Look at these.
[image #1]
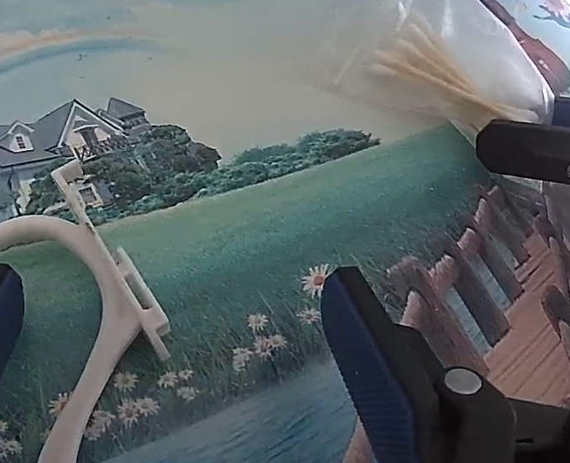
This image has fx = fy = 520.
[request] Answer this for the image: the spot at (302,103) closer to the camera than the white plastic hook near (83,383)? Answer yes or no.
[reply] No.
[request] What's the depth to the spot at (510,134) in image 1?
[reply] Approximately 6.5 inches.
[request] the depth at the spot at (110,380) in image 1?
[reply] Approximately 4.6 inches.
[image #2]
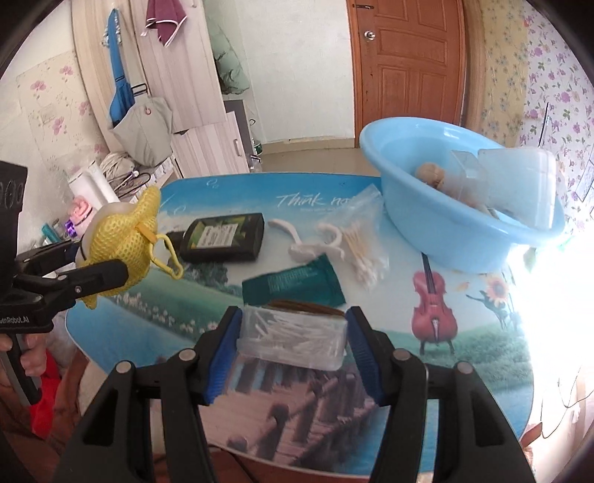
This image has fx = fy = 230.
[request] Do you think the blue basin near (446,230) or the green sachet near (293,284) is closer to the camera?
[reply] The blue basin.
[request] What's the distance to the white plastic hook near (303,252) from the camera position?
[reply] Approximately 8.3 inches.
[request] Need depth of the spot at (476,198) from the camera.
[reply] Approximately 6.2 inches.
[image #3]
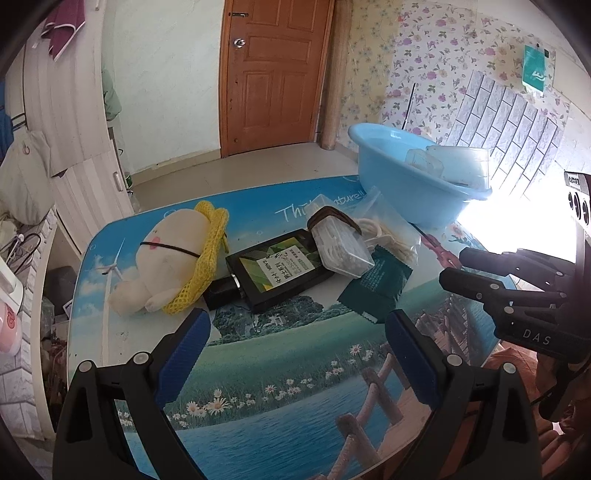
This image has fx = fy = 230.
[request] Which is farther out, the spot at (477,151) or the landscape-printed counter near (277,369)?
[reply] The spot at (477,151).
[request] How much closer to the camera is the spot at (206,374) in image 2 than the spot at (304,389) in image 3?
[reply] 2.9 inches.
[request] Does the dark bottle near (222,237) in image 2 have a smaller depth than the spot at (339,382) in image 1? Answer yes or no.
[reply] No.
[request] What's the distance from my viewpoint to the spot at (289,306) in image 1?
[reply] Approximately 5.6 inches.
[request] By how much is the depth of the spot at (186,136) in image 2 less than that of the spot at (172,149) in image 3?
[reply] 16.3 inches.
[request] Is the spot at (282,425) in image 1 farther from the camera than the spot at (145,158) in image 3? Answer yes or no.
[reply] No.
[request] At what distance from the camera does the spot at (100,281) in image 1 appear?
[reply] Approximately 4.9 inches.
